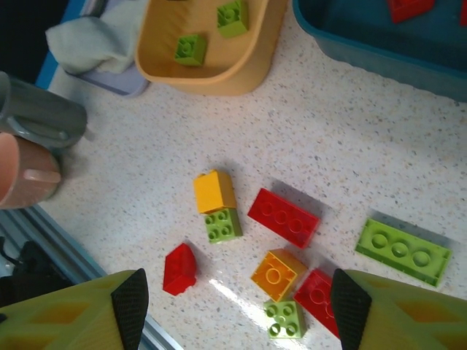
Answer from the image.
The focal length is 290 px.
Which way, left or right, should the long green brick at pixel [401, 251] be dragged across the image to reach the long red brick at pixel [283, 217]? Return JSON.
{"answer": "left"}

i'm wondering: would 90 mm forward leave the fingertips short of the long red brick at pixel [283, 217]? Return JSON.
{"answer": true}

